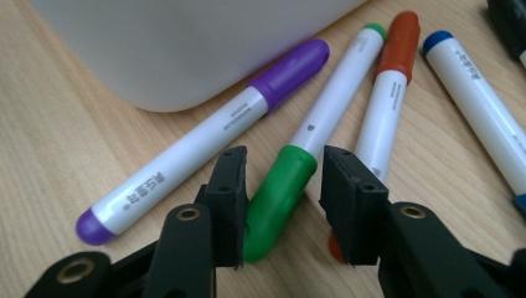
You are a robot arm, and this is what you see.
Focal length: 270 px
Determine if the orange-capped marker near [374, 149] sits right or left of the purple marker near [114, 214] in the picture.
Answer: right
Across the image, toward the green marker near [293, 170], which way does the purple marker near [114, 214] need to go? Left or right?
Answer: right
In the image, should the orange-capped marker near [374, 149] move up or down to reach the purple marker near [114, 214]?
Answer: down
